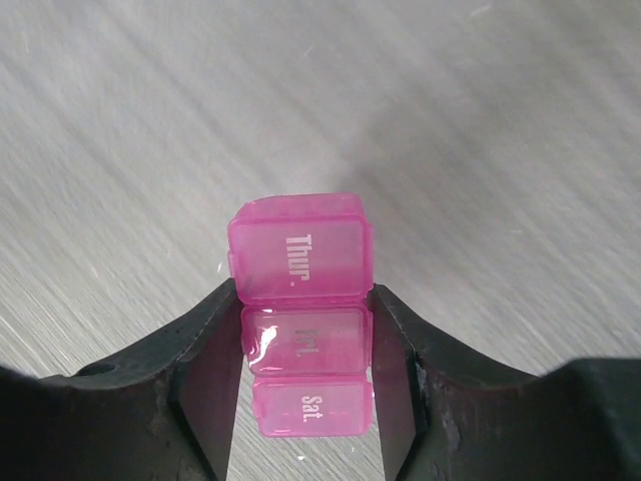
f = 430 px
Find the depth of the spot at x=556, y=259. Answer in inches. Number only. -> 8.6
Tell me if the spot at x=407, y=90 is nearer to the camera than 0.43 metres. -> Yes
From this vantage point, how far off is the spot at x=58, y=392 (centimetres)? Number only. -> 4.2
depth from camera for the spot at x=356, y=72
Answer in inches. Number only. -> 8.7
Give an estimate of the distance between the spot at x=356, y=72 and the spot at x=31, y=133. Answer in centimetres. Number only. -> 19.8
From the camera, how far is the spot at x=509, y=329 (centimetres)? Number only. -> 22.9
